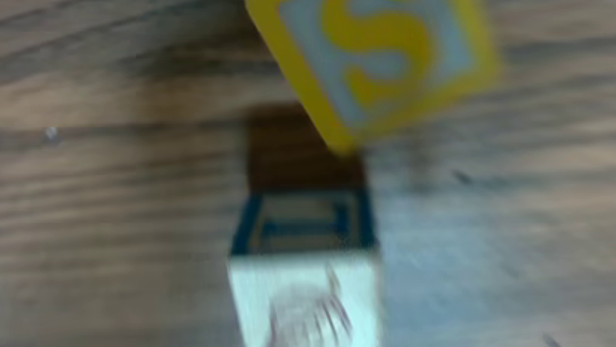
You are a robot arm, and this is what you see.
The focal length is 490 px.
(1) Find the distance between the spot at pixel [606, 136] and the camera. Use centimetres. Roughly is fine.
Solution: About 11 centimetres from the camera.
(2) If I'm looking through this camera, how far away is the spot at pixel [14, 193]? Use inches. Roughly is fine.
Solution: It's 5 inches away.
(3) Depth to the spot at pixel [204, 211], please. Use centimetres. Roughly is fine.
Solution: Looks like 12 centimetres.
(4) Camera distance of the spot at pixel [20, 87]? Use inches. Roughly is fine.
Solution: The spot at pixel [20, 87] sits about 4 inches away.
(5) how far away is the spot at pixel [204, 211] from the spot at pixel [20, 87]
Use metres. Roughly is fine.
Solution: About 0.05 metres apart.
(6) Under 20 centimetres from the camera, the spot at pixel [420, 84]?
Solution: Yes
